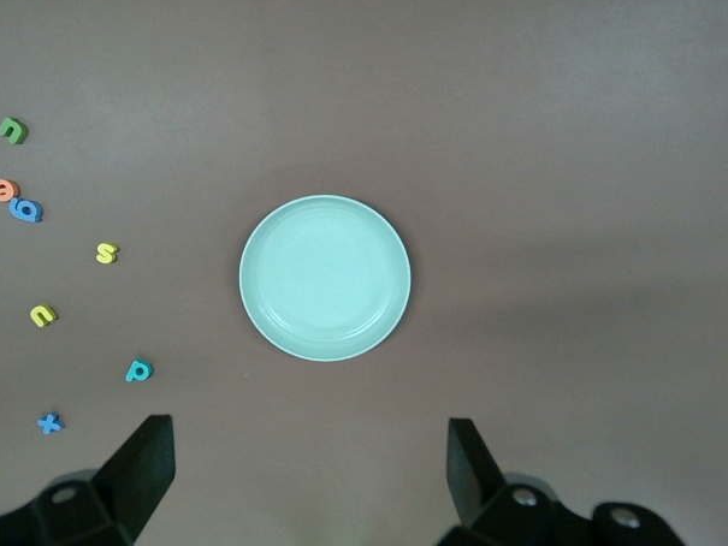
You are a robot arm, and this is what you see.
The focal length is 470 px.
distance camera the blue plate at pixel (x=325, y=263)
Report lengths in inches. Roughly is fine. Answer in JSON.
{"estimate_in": 22}
